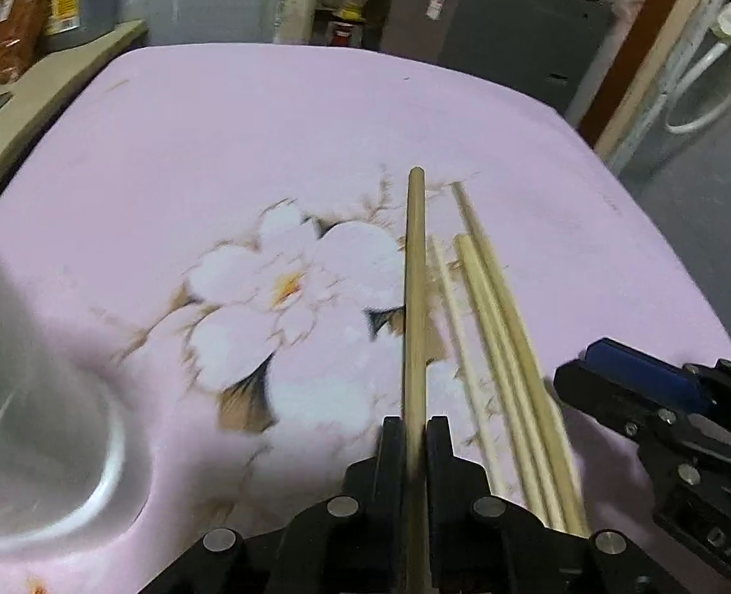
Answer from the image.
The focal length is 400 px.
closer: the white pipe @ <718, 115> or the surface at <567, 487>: surface at <567, 487>
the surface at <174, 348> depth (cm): 13.5
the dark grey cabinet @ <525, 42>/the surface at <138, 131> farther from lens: dark grey cabinet @ <525, 42>
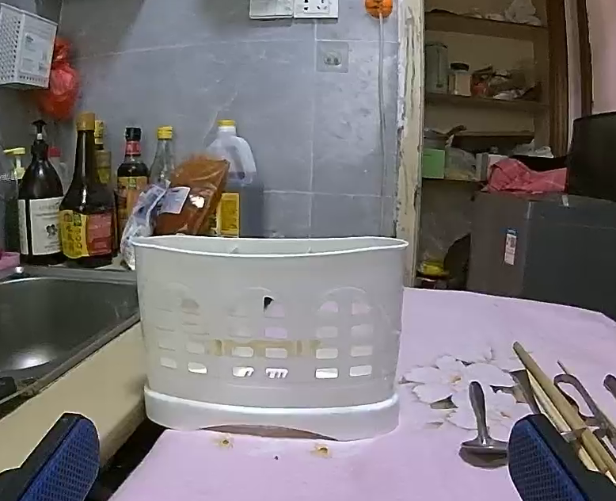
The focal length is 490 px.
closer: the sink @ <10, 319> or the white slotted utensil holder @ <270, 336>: white slotted utensil holder
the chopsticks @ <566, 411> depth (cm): 33.2
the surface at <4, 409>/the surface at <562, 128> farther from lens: surface at <562, 128>
